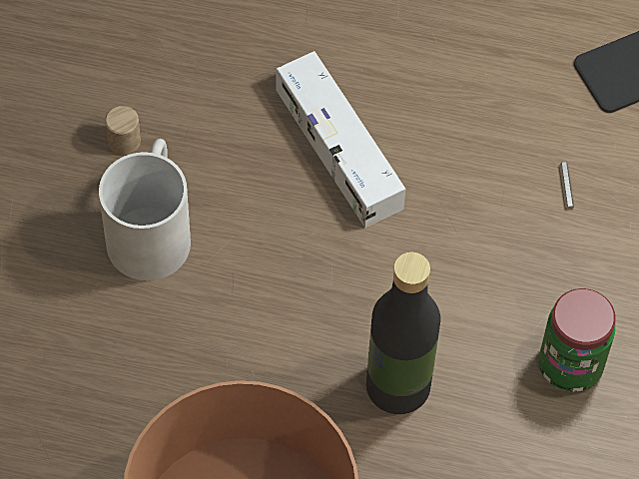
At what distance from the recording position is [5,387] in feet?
6.618

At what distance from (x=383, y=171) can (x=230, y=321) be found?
0.206 metres

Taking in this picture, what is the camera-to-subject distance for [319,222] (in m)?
2.107

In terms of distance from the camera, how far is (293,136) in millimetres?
2153

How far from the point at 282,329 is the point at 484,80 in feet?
1.129

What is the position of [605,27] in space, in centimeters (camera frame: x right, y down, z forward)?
(29.0, -21.5, 222.2)

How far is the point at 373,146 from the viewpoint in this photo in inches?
82.68

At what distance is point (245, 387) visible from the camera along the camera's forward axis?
6.243ft

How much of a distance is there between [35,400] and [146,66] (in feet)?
1.239

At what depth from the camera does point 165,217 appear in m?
2.102

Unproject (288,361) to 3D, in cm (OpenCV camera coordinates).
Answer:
(-2.9, 11.4, 203.5)

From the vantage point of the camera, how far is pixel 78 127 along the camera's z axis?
7.065 ft

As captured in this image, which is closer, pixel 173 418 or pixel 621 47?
pixel 173 418

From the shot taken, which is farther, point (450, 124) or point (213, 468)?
point (450, 124)

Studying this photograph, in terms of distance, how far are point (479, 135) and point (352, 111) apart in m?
0.133

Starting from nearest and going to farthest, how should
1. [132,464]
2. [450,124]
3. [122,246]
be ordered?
[132,464], [122,246], [450,124]

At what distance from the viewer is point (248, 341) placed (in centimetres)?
204.4
